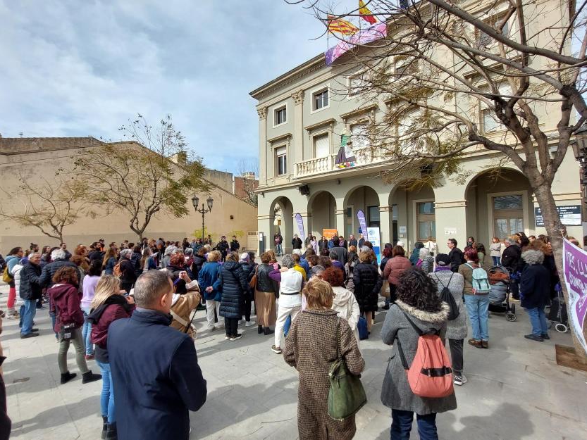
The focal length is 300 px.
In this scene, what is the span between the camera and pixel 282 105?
20.7 meters

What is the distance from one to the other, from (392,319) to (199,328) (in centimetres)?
520

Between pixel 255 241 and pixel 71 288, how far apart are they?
22291 millimetres

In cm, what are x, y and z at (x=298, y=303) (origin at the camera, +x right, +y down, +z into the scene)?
(6, 135, 492)

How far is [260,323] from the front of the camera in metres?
6.10

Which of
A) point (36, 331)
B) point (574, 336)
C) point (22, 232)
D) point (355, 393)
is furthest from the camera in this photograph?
point (22, 232)

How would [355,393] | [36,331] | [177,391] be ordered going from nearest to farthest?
[177,391], [355,393], [36,331]

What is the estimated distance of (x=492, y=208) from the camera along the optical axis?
47.9 feet

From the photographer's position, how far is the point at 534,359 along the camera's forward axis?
16.4 ft

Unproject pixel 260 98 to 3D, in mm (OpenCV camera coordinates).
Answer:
(-2503, -8960, 21998)

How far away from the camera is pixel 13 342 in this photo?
18.5 feet

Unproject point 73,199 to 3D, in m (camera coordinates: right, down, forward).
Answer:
(-12.96, -1.20, 16.80)

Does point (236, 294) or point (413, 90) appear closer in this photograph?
point (236, 294)

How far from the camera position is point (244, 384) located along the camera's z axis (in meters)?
4.04

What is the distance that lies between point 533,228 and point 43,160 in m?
27.6

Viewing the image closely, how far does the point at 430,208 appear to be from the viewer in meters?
16.2

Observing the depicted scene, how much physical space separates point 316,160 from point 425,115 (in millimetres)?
10900

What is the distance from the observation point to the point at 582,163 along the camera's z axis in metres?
7.07

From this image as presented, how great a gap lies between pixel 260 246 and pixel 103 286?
18380 mm

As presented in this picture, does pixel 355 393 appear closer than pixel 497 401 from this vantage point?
Yes

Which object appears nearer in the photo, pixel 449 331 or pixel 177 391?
pixel 177 391

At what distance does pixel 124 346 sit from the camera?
5.85 feet

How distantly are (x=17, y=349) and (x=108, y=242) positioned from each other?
57.1 ft
